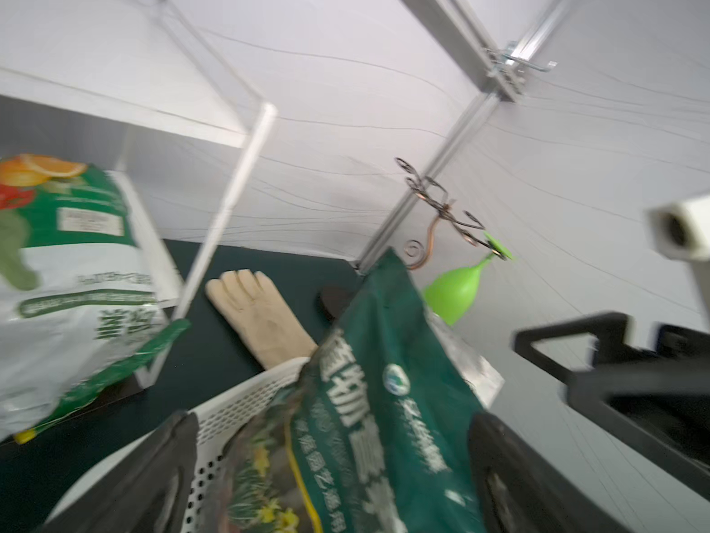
Query: Point (514, 64): less than 100 cm from camera?
Options: No | Yes
Result: Yes
Query: Point (173, 449): less than 17 cm from camera?
Options: Yes | No
Result: Yes
Query: Point (657, 320): less than 120 cm from camera?
Options: Yes | No
Result: Yes
Query: Point (393, 343): less than 50 cm from camera?
Options: No | Yes
Result: Yes
Query: Point (17, 51): less than 8 cm from camera?
Options: No | Yes
Result: No
